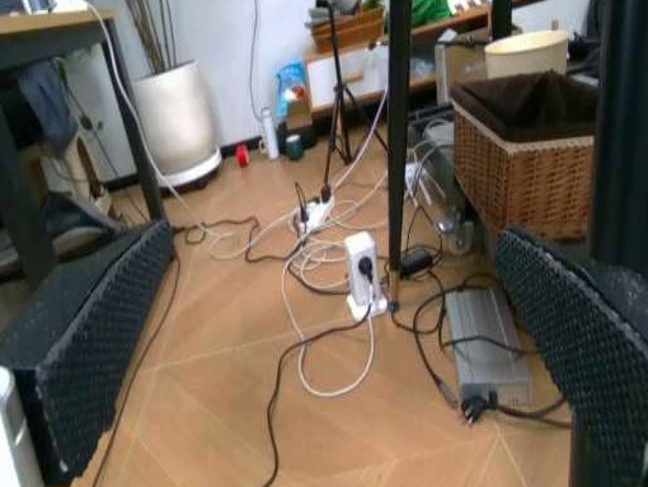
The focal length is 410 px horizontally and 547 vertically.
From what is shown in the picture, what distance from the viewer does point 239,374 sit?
1.061 metres

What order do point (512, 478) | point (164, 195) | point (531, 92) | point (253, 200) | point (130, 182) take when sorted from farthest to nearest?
1. point (130, 182)
2. point (164, 195)
3. point (253, 200)
4. point (531, 92)
5. point (512, 478)

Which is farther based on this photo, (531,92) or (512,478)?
(531,92)

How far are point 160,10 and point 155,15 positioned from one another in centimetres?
3.6

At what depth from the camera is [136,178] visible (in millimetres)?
2591

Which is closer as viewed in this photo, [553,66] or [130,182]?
[553,66]

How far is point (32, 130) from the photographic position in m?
1.630

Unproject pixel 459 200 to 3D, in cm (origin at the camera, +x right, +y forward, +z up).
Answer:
(40.7, 126.0, 9.8)

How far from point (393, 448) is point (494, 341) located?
271 mm

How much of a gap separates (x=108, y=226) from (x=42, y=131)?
0.432m

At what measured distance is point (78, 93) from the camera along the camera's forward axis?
240.3 cm

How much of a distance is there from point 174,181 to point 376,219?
1.167m

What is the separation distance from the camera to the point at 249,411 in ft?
3.149

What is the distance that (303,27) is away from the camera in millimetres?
2402

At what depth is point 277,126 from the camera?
2.487 metres

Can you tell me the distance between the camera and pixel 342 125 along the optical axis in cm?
200.1

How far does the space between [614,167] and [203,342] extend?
3.575ft

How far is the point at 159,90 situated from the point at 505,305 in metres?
1.749

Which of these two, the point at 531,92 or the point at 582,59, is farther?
the point at 582,59

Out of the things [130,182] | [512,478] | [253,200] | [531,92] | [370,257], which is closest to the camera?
[512,478]

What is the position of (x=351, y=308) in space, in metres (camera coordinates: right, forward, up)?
(0.075, 1.145, -0.133)

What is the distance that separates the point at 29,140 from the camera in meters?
1.636

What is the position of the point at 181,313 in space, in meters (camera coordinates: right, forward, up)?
(-0.470, 1.336, -0.172)
